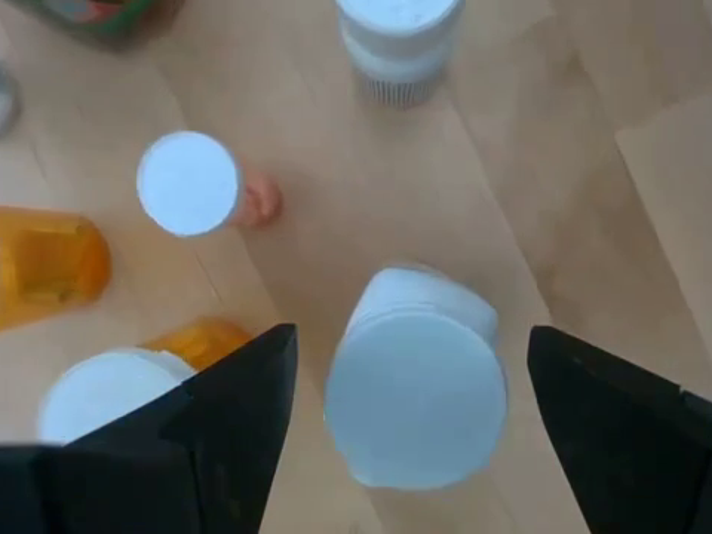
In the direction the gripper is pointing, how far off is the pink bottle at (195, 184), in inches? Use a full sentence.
The axial distance from the jaws to the pink bottle at (195, 184) is 1.0 in.
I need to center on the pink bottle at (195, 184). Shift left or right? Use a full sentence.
To reach the pink bottle at (195, 184), the hand has to go left.
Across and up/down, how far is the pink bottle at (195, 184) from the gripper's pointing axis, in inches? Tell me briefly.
Move the gripper 2.2 in left and 1.3 in up.
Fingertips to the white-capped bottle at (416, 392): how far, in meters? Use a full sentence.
The white-capped bottle at (416, 392) lies roughly 0.015 m from the fingertips.
